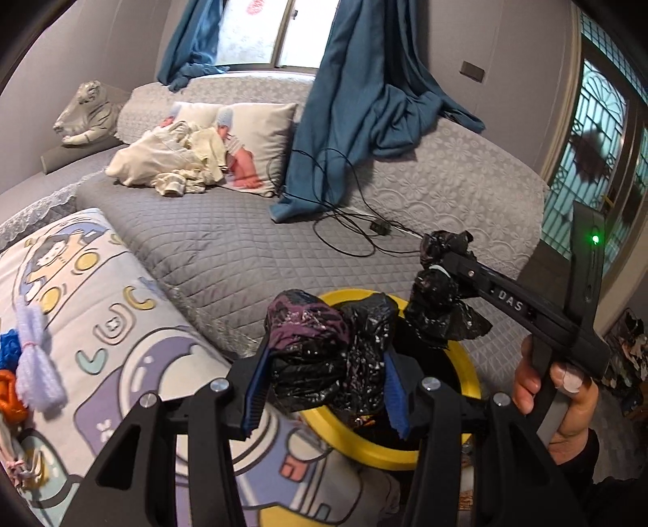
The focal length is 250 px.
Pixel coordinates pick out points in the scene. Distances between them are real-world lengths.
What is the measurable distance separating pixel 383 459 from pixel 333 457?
0.05 m

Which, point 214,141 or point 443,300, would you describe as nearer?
point 443,300

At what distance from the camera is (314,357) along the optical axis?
99 mm

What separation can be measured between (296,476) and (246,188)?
2.886 ft

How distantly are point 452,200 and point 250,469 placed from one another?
93.1 centimetres

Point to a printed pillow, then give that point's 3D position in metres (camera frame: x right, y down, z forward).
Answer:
[262, 146], at (-0.225, -0.468, 0.801)

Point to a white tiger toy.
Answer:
[87,114]

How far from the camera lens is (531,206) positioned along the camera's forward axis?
2.282 feet

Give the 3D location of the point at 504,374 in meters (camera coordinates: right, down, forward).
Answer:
(0.406, 0.222, 0.421)

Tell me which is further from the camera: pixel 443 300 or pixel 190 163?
pixel 190 163

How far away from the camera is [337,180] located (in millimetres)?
850

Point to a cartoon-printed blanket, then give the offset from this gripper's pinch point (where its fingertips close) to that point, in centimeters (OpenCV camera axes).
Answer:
[133, 336], offset (-19.9, 2.9, 6.7)

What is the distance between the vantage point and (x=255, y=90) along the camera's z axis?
0.90 metres

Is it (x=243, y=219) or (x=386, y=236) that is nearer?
(x=243, y=219)

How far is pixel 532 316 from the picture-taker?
0.12 meters

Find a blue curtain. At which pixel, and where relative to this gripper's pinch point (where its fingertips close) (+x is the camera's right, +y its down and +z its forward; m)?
(365, 101), offset (0.151, -0.684, 0.623)

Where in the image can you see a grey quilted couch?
(227,251)

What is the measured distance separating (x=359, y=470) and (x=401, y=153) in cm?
90.1

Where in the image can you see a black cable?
(344, 239)

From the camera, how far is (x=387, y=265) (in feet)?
2.17

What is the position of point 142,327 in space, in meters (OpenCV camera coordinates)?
(-0.197, 0.056, 0.213)

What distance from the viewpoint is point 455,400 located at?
6.4cm

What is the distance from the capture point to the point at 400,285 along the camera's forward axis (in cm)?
60.2
